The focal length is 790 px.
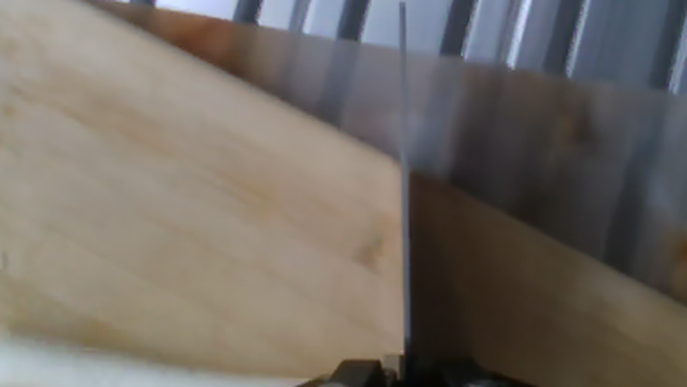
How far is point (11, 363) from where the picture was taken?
11.66 inches

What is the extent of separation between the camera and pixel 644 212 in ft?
0.939

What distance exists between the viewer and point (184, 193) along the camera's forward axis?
0.946 feet

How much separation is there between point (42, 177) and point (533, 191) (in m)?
0.177

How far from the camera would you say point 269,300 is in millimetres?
286

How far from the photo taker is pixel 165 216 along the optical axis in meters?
0.289

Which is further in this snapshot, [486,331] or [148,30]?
[148,30]

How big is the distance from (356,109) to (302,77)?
2.4cm

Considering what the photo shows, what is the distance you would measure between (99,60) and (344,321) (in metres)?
0.127

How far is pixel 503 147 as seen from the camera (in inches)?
11.49

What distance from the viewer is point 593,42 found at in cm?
28.9

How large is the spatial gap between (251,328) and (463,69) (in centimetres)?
12.2

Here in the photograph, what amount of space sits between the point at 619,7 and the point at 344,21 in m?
0.104

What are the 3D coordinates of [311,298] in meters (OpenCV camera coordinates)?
(-0.011, 0.037, 0.284)

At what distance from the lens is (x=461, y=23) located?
29.4 cm

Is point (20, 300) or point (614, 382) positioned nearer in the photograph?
point (614, 382)

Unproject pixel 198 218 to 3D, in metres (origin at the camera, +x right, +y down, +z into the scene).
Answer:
(-0.051, 0.008, 0.288)

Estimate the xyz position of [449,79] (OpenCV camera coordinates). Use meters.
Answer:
(0.040, -0.043, 0.294)

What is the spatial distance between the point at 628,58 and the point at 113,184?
194mm

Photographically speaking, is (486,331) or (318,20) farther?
(318,20)

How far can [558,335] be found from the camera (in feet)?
0.898
